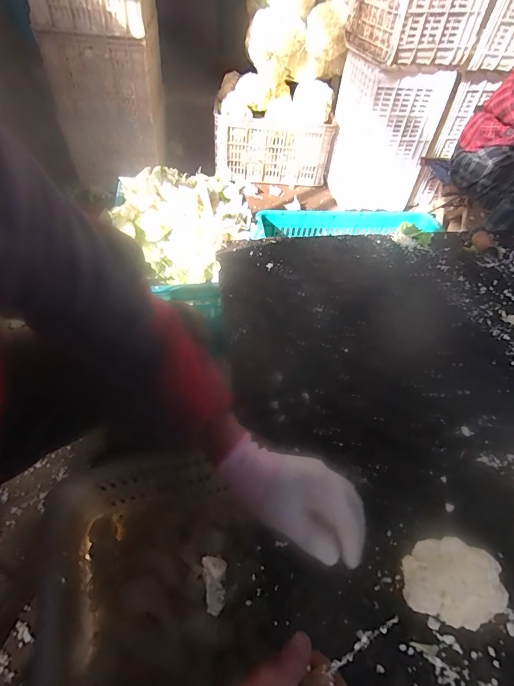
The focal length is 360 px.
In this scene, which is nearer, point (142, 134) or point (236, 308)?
point (236, 308)

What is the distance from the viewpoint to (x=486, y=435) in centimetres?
49.2

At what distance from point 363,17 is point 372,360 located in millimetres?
1422

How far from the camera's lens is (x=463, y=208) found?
4.955ft

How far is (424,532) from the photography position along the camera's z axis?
1.342ft

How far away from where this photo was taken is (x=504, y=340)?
616 mm

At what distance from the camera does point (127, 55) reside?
4.057 feet

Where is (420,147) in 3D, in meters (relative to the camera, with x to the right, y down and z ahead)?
(0.651, -0.779, 1.447)

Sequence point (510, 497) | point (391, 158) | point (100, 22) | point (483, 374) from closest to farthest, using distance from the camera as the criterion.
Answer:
point (510, 497)
point (483, 374)
point (100, 22)
point (391, 158)

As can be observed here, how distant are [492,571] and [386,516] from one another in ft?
0.372

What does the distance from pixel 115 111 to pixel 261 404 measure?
135.3 centimetres

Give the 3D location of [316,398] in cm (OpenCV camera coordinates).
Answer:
(8.5, 8.0, 51.8)

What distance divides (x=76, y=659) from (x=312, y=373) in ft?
1.595

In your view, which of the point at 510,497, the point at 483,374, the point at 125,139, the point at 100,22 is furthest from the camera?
the point at 125,139

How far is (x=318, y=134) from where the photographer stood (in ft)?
5.280

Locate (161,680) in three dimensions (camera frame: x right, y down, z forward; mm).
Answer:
(-122, 433, 465)

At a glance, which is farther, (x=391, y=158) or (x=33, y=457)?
(x=391, y=158)

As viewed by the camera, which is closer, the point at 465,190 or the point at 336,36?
the point at 465,190

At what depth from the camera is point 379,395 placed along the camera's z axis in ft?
1.732

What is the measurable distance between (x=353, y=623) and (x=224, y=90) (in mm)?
1900

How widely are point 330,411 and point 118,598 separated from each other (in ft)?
1.346

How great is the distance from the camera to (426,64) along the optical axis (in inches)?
49.09

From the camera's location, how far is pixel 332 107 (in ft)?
5.345
